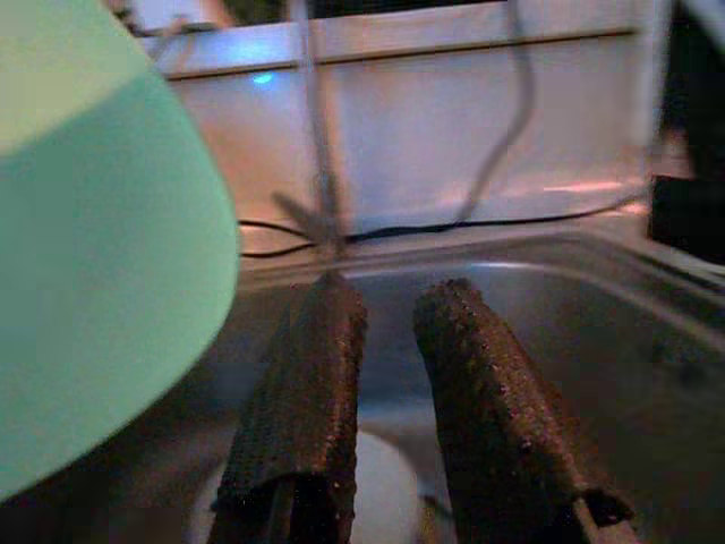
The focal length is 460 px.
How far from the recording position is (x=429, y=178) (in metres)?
0.523

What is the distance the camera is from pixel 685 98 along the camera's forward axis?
14.06 inches

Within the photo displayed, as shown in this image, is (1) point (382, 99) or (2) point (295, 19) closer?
(2) point (295, 19)

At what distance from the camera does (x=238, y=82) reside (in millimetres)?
472

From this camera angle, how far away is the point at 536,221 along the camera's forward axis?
0.529 meters

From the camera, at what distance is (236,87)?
18.65 inches

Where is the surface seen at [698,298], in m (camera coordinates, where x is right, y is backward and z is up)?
(0.237, -0.315, -0.025)

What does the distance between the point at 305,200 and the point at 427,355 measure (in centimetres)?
44.3

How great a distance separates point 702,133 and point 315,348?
40.0 centimetres

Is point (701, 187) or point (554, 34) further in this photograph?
point (554, 34)

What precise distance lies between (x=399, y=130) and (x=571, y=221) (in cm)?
21.8

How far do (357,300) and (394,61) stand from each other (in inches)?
17.42

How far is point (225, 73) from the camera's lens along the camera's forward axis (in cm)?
46.1

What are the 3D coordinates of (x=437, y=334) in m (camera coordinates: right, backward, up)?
(0.015, -0.086, -0.013)

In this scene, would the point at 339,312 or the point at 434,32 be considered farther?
the point at 434,32

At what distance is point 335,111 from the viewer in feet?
1.615

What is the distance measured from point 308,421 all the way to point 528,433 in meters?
0.029

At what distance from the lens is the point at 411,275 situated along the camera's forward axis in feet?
1.483

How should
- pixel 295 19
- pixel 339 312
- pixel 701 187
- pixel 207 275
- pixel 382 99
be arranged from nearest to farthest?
pixel 339 312
pixel 207 275
pixel 701 187
pixel 295 19
pixel 382 99

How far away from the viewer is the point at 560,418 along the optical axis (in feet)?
0.201

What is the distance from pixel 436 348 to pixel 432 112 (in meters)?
0.453

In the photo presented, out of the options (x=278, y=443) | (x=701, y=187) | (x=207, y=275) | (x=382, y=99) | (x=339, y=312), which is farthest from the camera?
(x=382, y=99)

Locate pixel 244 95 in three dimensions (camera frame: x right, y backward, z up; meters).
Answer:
(-0.123, -0.476, 0.177)
